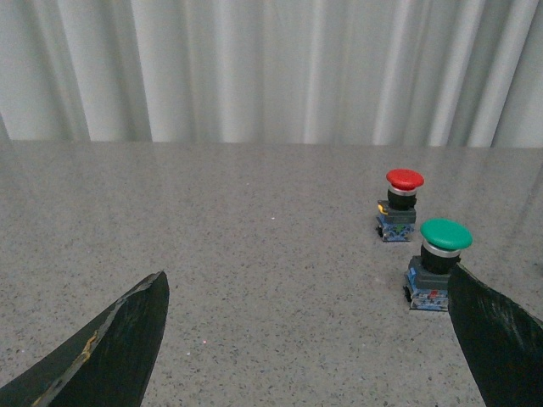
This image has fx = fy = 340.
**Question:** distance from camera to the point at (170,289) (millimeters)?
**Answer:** 314

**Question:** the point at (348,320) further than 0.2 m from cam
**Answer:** Yes

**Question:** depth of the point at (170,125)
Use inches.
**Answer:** 26.5

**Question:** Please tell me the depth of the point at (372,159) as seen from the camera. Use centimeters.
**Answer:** 61.4

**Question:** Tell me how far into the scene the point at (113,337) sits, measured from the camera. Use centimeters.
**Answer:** 7.0

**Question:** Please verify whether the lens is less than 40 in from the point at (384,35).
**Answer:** Yes

